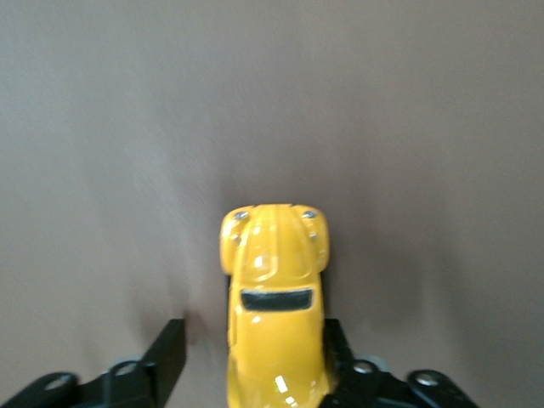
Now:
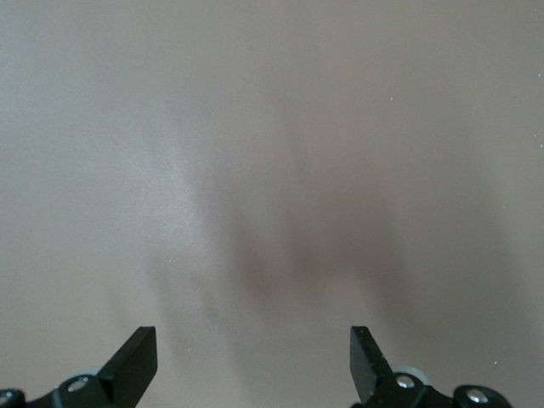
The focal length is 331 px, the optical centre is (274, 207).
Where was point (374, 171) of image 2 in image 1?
[437, 68]
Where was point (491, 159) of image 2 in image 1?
out of view
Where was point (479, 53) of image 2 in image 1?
out of view
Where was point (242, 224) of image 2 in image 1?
[240, 139]
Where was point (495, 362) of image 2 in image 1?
out of view
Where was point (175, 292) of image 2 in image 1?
[143, 232]
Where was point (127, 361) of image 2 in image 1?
on the gripper
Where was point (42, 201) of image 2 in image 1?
out of view
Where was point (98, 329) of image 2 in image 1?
[37, 277]
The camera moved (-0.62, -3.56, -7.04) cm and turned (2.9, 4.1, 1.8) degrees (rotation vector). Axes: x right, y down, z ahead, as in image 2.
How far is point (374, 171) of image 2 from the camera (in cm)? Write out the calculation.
Same point in image 1: (437, 68)
Lens distortion: small
Without the rotation = (437, 68) rotated by (-2.9, -4.1, -1.8) degrees = (402, 87)
Parallax in y = 87 − 171 = -84 px
Pixels from centre = 87 − 207 = -120 px
Depth = (focal length × move down − pixels from centre × move ahead) ÷ parallax = (331 × (-3.56) − (-120) × (-7.04)) ÷ (-84) = (-1178.36 − 844.8) ÷ (-84) = -2023.16 ÷ (-84) = 24.1 cm
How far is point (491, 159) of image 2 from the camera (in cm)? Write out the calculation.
Same point in image 1: out of view, so can't triangulate
Depth ≈ 24.8 cm
